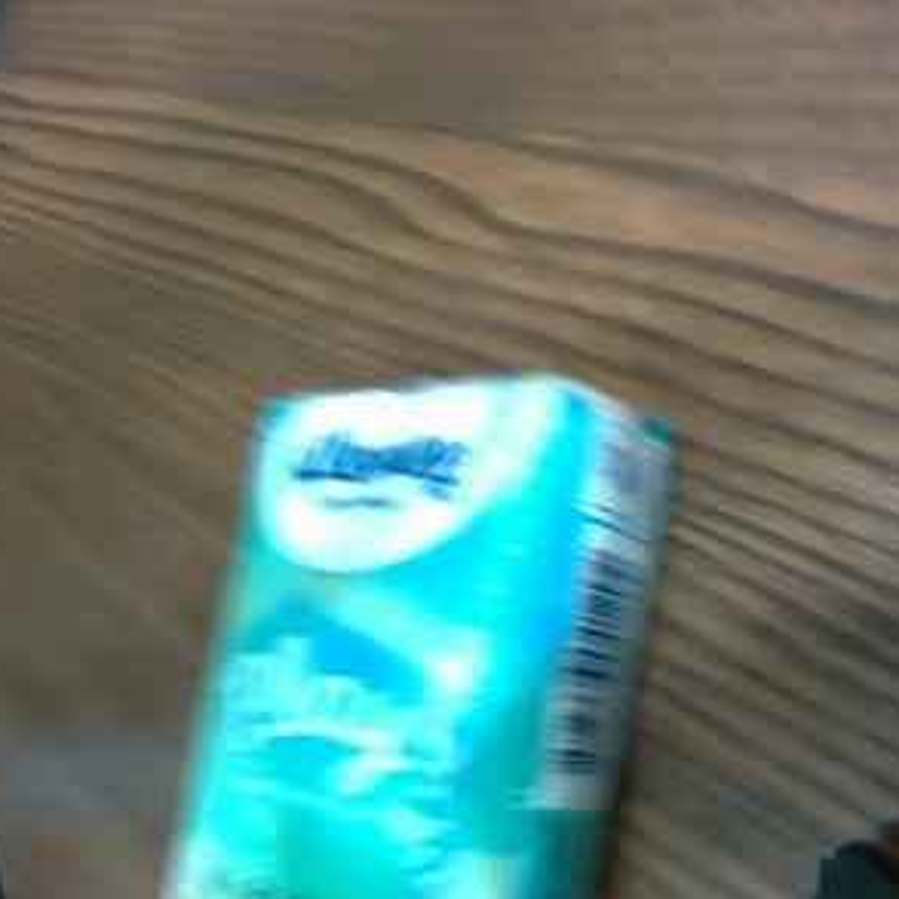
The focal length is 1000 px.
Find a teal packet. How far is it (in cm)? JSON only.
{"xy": [418, 670], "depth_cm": 11.0}
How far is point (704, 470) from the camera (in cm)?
12.9
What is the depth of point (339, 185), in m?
0.183
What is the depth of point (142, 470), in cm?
20.1
